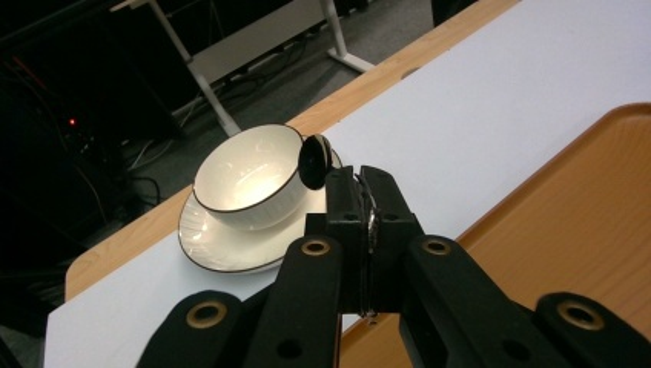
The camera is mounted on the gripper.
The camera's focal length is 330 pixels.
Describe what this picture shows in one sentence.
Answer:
A black robot gripper is over a table with a white surface, near a dark-rimmed white cup on a saucer and a brown tray.
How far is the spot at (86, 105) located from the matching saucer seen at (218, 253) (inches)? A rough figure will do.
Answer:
73 inches
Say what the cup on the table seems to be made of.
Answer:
Glazed ceramic or porcelain
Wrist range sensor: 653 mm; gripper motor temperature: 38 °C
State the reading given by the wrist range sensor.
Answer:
653 mm
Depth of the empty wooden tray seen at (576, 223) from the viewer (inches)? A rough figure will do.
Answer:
10 inches
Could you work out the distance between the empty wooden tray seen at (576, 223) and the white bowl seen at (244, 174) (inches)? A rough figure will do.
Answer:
12 inches
